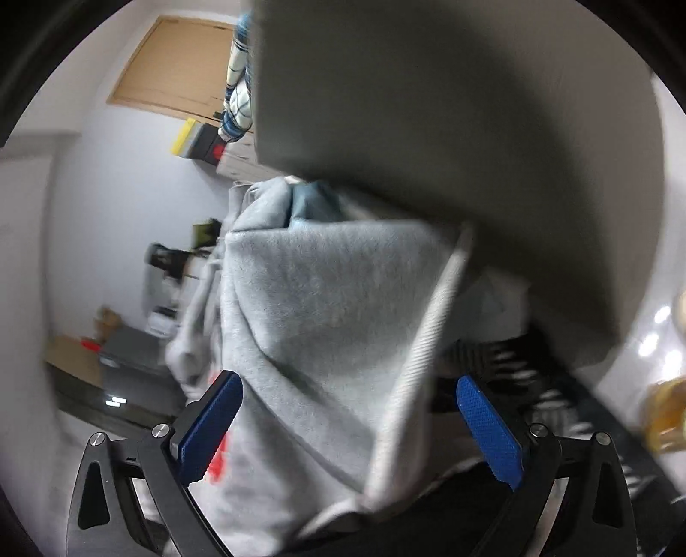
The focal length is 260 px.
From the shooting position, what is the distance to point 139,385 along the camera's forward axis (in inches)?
58.66

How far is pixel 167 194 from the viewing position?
1441 mm

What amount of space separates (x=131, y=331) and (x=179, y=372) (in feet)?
7.162

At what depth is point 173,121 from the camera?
1227mm

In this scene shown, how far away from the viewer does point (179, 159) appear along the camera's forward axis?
1.372 metres

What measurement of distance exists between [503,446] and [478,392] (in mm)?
29

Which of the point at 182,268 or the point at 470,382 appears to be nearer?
the point at 470,382

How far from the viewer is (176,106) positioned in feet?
3.867

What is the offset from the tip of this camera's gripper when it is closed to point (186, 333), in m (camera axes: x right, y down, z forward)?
(-0.212, 0.011, 0.159)

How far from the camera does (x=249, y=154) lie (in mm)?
1191

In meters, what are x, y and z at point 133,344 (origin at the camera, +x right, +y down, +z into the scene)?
(-1.771, 0.391, 1.584)

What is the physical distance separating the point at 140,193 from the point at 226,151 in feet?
2.906

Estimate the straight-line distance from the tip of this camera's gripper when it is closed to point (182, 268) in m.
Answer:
1.668

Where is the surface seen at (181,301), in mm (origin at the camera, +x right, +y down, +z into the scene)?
(-1068, 35, 1416)

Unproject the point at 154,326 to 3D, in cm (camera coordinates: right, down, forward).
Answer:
(-132.2, 20.4, 140.5)

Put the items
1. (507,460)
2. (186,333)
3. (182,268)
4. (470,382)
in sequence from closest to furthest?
(507,460) < (470,382) < (186,333) < (182,268)

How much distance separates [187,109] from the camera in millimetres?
1223

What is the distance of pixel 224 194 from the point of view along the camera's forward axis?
160.4 cm

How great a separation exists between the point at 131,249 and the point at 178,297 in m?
0.673

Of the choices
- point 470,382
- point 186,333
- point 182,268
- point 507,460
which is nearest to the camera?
point 507,460

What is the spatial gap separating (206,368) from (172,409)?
82.38 inches

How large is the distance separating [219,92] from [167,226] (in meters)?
1.047

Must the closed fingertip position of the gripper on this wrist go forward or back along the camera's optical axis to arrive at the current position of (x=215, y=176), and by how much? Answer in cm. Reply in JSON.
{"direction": "forward", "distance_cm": 139.6}

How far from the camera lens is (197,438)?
66 millimetres

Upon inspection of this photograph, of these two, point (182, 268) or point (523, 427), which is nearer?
point (523, 427)

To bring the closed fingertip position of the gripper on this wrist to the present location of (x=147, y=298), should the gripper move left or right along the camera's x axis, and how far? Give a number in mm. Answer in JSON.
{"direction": "left", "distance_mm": 1655}
